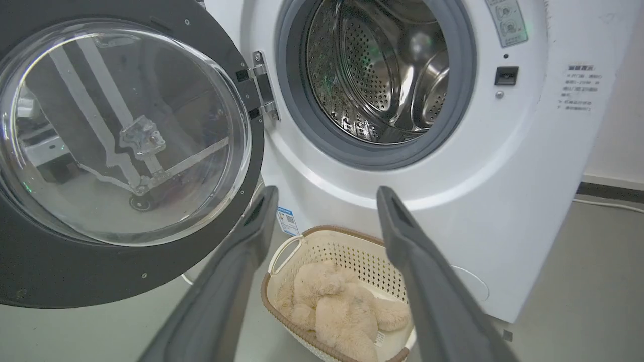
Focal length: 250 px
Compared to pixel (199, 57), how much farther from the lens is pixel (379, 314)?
Roughly 76mm
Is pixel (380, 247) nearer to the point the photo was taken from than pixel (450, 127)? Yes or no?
No
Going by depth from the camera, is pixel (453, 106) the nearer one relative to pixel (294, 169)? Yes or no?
Yes
